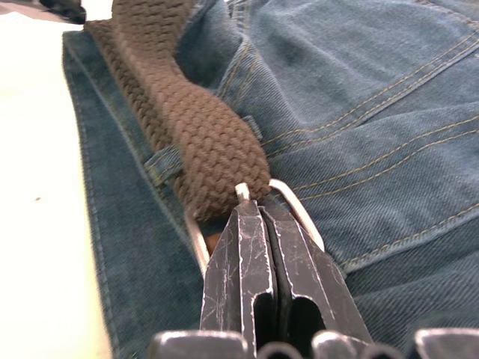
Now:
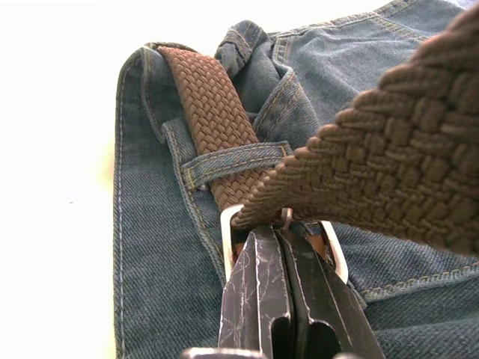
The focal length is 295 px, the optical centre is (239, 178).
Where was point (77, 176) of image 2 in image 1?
[44, 174]
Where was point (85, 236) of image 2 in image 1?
[62, 236]
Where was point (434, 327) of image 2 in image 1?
[409, 286]
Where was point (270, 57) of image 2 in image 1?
[231, 21]
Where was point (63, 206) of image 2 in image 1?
[34, 207]
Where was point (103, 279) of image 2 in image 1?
[87, 277]
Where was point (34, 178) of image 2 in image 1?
out of view
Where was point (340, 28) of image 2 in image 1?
out of view
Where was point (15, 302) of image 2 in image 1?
out of view
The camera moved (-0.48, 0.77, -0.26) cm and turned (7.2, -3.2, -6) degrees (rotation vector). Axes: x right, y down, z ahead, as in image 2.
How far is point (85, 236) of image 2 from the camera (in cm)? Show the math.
Same point in image 1: (62, 236)
Lens distortion: small
Corrected for the turn = (62, 236) rotated by (-7.2, 3.2, 6) degrees = (72, 255)
Shift in y = 255 - 236 = 19 px
Pixels from centre = 255 - 178 = 77 px
Depth = (focal length * move down - pixels from centre * move ahead) / shift = (295 * 0.77 - 77 * (-0.26)) / 19 = (227.15 - (-20.02)) / 19 = 247.17 / 19 = 13.0 cm
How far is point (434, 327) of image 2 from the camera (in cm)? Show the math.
Same point in image 1: (409, 286)
Lens distortion: small
Corrected for the turn = (409, 286) rotated by (-7.2, 3.2, 6) degrees = (428, 355)
Shift in y = 355 - 327 = 28 px
Pixels from centre = 355 - 178 = 177 px
Depth = (focal length * move down - pixels from centre * move ahead) / shift = (295 * 0.77 - 177 * (-0.26)) / 28 = (227.15 - (-46.02)) / 28 = 273.17 / 28 = 9.8 cm
